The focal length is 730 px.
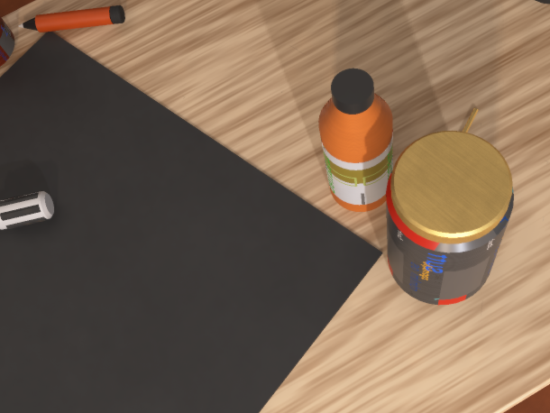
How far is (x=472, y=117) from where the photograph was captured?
65.1cm

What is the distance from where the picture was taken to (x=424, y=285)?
548 mm

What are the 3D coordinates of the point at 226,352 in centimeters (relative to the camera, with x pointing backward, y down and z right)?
(-59.5, 11.9, -3.9)

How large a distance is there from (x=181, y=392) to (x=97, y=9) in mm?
400

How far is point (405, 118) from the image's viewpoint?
665 millimetres

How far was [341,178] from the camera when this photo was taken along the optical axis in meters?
0.583

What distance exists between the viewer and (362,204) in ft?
2.027

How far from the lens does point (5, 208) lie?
2.143ft

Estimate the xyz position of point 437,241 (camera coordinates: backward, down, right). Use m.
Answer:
(-0.472, 0.023, 0.106)

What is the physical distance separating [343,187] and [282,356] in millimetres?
146

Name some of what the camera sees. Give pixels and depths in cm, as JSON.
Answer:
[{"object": "bottle", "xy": [357, 142], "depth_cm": 53.2}, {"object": "jar", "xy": [446, 215], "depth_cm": 46.7}, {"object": "marker", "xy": [76, 19], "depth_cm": 75.1}, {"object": "screwdriver", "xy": [9, 213], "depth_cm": 65.1}]

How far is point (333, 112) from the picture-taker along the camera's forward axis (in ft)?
1.734

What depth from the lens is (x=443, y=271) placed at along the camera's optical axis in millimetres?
511

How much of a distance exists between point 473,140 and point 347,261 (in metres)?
0.171

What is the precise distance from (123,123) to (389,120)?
28.3 cm
